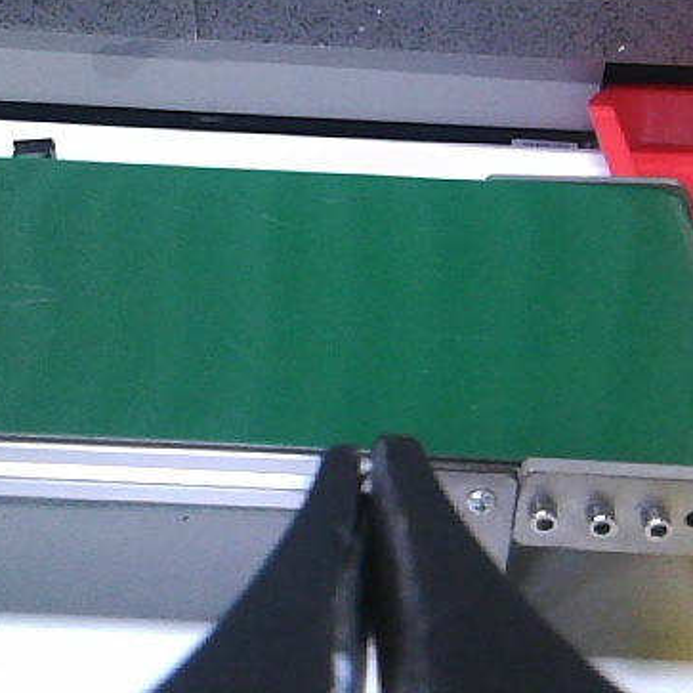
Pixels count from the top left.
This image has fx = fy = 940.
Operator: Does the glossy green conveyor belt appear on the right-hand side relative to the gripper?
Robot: Yep.
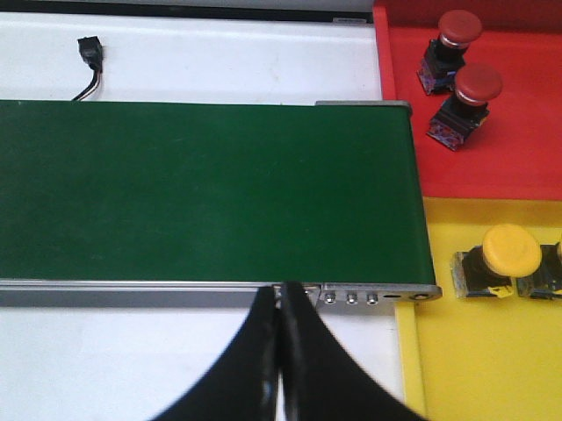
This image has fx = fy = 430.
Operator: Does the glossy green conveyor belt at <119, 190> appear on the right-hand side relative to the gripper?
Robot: Nope.
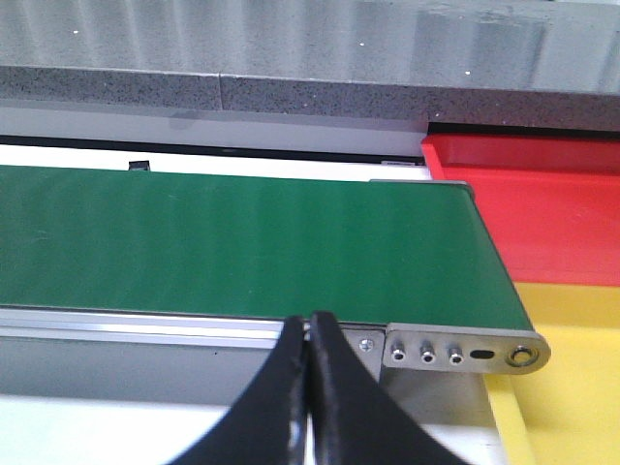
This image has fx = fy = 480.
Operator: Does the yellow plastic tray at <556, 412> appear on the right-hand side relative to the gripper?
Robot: Yep.
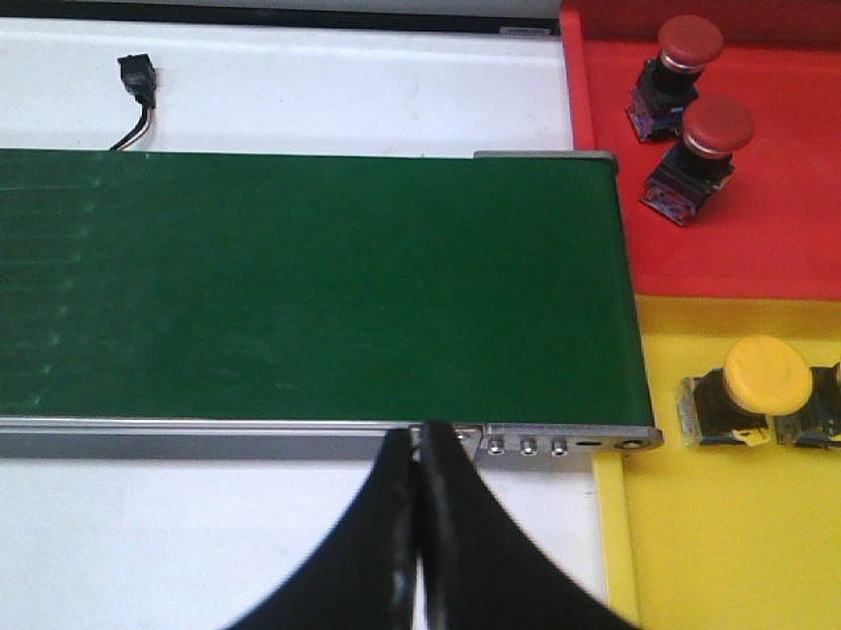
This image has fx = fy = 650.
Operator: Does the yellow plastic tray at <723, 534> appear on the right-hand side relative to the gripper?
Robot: Yep.
